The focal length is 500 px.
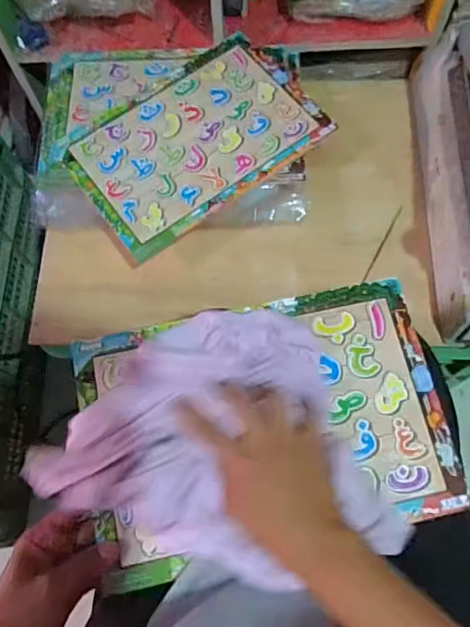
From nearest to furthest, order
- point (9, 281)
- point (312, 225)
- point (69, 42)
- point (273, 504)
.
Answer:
1. point (273, 504)
2. point (312, 225)
3. point (69, 42)
4. point (9, 281)

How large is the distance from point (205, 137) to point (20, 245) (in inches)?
15.61

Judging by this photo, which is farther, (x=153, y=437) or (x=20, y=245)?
(x=20, y=245)

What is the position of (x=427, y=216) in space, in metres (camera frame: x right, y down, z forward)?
(0.249, -0.126, 0.648)

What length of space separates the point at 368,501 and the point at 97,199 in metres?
0.451

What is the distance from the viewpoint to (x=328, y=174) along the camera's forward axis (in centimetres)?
63.0

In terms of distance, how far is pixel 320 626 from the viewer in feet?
1.151

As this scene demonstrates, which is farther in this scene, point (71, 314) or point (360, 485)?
point (71, 314)

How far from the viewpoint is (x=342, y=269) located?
633mm

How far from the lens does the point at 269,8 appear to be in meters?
0.714

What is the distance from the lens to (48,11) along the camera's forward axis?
0.679 meters

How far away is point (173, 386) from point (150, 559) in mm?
138

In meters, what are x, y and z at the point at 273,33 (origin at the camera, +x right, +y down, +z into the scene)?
(0.054, -0.395, 0.706)

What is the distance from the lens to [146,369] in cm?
41.4

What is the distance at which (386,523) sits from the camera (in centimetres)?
38.6

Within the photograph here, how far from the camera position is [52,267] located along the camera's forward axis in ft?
2.078

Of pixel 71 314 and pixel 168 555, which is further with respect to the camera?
pixel 71 314

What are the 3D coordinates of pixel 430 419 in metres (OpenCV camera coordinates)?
(0.169, 0.092, 0.432)

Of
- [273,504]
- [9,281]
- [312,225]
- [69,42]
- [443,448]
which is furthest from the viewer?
[9,281]

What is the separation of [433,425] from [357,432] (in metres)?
0.065

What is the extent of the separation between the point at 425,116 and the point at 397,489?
488 millimetres

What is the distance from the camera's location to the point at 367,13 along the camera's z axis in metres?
0.684

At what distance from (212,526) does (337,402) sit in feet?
0.481
